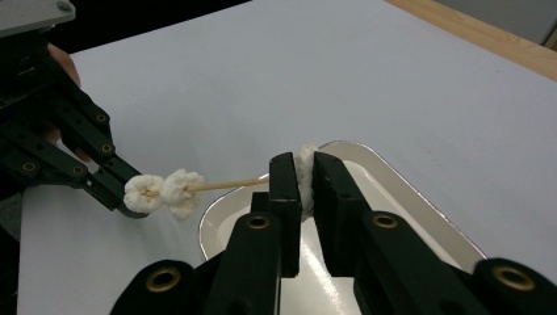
### nearer the camera? point x=137, y=253 or the white fluffy marshmallow located at x=305, y=172
A) point x=137, y=253
B) the white fluffy marshmallow located at x=305, y=172
B) the white fluffy marshmallow located at x=305, y=172

### Check: point x=323, y=70 nearer than 19 centimeters to camera?
A) Yes
B) No
B) No

### I need to know if point x=284, y=131 is closer than 60 centimeters to the camera.
A) Yes
B) No
A) Yes

### How much distance separates the camera from point x=367, y=108?
A) 55.6 centimeters
B) 28.7 centimeters
C) 107.8 centimeters
B) 28.7 centimeters

### Tell me how far into the scene point x=59, y=124 sits, measured from the camera.
A) 36.7 centimeters
B) 18.3 centimeters
C) 73.5 centimeters
B) 18.3 centimeters

